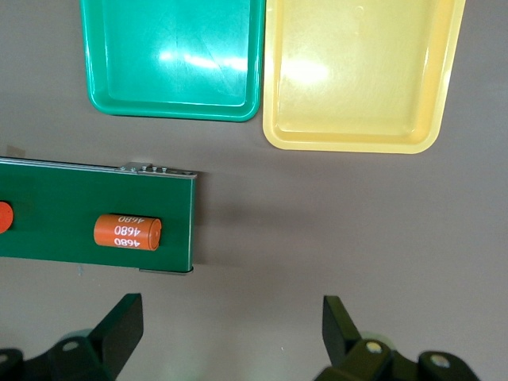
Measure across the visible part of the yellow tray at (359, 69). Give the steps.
Real size ≈ 26.4 cm
Edges: (265, 76), (449, 76)
Apparent size = 449 − 265 = 184 px
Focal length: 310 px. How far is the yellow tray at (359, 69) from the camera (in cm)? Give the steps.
Distance from the camera = focal length × real size ÷ apparent size = 310 × 26.4 ÷ 184 = 44.5 cm
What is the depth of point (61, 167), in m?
0.438
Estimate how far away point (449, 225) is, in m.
0.522
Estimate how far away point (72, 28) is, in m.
0.445
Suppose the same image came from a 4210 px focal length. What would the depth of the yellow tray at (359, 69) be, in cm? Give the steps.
Distance from the camera = focal length × real size ÷ apparent size = 4210 × 26.4 ÷ 184 = 604.0 cm
